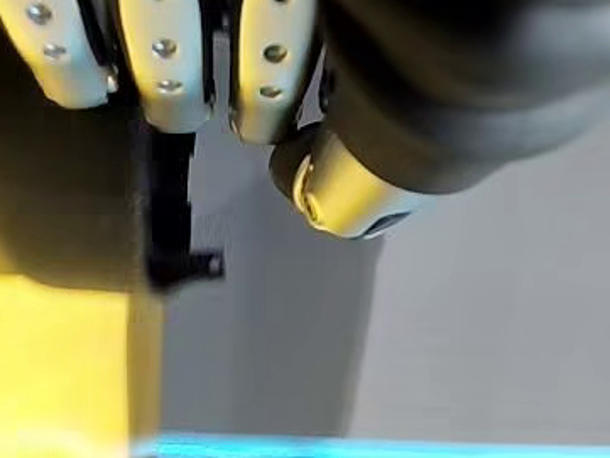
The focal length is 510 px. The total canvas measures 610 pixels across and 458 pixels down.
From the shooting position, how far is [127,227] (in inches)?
7.54

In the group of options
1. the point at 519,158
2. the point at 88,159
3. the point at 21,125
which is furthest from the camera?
the point at 88,159

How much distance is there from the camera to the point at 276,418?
0.741m

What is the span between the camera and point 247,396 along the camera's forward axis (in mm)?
735

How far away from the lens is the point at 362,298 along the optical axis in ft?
2.387

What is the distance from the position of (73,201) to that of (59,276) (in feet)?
0.091

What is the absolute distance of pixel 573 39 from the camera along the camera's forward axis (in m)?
0.058

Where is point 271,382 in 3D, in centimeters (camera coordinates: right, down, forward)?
(-5.0, 21.8, 73.5)

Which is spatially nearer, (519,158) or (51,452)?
(519,158)

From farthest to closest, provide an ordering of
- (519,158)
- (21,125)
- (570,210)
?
(570,210)
(21,125)
(519,158)

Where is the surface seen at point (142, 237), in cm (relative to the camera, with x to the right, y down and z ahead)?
(-7.1, 0.4, 21.5)

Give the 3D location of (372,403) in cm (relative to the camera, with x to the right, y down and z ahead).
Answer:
(9.3, 24.4, 74.7)

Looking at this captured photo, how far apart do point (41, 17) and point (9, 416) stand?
0.391 feet

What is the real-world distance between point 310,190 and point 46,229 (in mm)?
96

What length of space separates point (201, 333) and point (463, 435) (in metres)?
0.392

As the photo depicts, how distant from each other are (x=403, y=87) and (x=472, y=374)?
2.439ft

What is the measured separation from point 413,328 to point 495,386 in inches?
5.36

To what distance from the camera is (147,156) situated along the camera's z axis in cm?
11.1

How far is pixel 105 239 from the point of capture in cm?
18.0

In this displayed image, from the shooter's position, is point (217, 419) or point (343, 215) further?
point (217, 419)

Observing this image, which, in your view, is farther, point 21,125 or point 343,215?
point 21,125

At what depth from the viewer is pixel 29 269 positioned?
0.149 metres

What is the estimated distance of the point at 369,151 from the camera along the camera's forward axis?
0.265 ft
